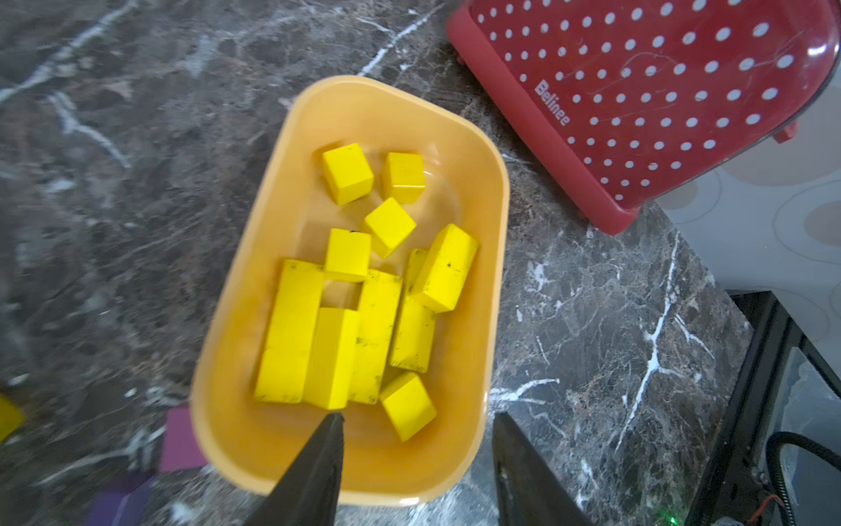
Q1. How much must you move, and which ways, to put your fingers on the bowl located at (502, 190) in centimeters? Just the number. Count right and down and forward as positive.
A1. (6.6, -3.1, 16.3)

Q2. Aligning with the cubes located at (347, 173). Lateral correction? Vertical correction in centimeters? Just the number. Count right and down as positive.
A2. (-5.3, -4.2)

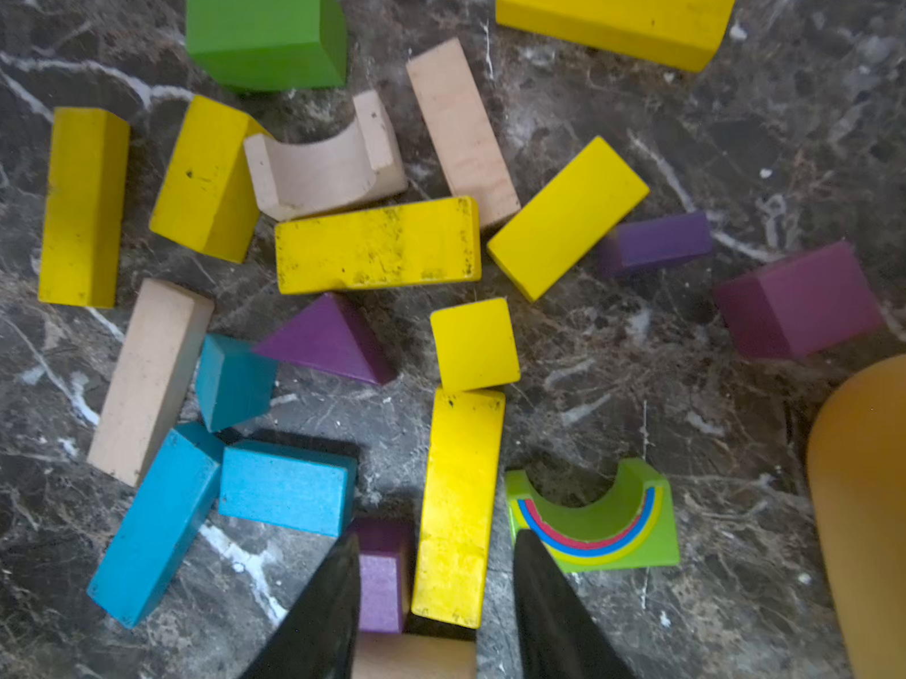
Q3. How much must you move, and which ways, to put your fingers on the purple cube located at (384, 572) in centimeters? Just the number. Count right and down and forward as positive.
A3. (-2.1, 5.8, 3.3)

